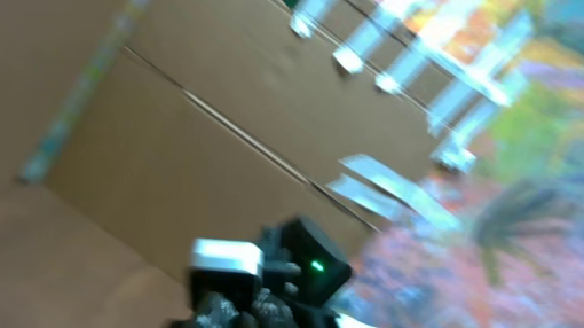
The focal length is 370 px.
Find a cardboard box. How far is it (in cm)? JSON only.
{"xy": [159, 173], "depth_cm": 98.0}
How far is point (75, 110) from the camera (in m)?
0.971
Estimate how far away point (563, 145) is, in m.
0.870
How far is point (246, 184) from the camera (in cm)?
96.0
